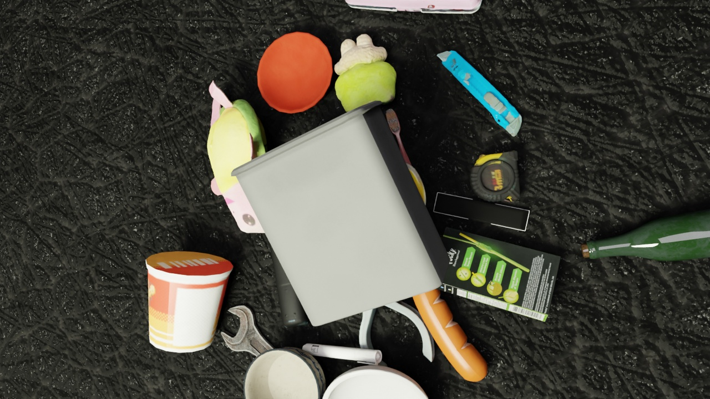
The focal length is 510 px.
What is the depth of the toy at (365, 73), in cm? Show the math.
Edges: (362, 34), (362, 105)
Real size ≈ 10.3 cm
Apparent size = 105 - 34 = 71 px
Depth = focal length · real size / apparent size = 510 · 10.3 / 71 = 74.0 cm
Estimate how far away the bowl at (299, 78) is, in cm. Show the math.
Edges: (295, 31), (295, 113)
Real size ≈ 12.3 cm
Apparent size = 113 - 31 = 82 px
Depth = focal length · real size / apparent size = 510 · 12.3 / 82 = 76.5 cm
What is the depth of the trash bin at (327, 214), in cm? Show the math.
Edges: (302, 133), (381, 307)
Real size ≈ 23.5 cm
Apparent size = √((381 - 302)² + (307 - 133)²) = 191 px
Depth = focal length · real size / apparent size = 510 · 23.5 / 191 = 62.7 cm
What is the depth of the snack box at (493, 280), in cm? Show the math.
Edges: (442, 236), (559, 266)
Real size ≈ 15.5 cm
Apparent size = √((559 - 442)² + (266 - 236)²) = 121 px
Depth = focal length · real size / apparent size = 510 · 15.5 / 121 = 65.3 cm
